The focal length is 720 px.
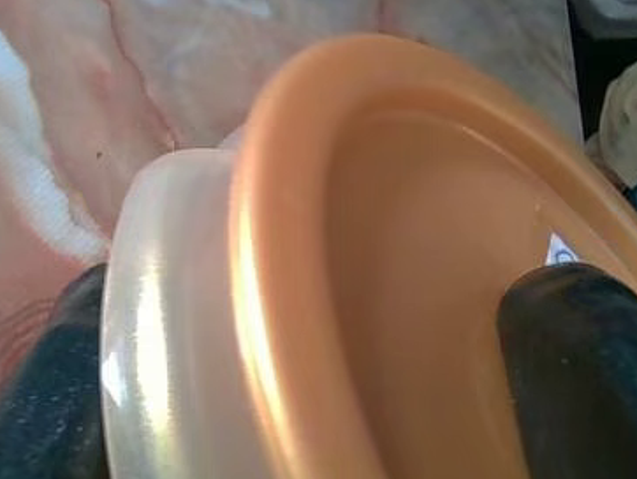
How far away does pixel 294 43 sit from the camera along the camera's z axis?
27.6cm

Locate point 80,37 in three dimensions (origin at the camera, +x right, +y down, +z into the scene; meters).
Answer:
(-0.069, -0.058, 0.204)

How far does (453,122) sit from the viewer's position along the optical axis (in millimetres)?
126

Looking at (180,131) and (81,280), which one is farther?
(180,131)

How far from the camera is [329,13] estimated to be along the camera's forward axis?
1.022ft

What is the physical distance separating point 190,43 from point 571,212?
0.460ft

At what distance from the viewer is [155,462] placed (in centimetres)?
6.1

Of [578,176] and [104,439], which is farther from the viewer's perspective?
[578,176]

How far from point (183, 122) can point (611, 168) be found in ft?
2.091

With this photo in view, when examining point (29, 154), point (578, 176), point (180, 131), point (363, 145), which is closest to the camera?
point (363, 145)

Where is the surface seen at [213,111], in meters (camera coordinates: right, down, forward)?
(-0.032, -0.039, 0.219)

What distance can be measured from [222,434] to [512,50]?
1.366 ft

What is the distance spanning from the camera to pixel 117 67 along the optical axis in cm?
20.5

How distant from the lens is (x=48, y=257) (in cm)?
15.2

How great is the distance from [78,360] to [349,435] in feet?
0.094

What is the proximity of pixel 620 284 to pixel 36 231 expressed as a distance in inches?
4.61

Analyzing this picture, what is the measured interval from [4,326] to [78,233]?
31 mm

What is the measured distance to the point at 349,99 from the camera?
9.8 cm

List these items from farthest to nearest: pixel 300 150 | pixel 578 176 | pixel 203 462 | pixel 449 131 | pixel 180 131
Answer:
pixel 180 131
pixel 578 176
pixel 449 131
pixel 300 150
pixel 203 462

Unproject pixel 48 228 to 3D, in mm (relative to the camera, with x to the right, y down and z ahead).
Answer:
(-60, -2, 157)

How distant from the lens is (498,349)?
4.28 inches

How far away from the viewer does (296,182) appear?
7.8 cm

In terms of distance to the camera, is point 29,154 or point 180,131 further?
point 180,131
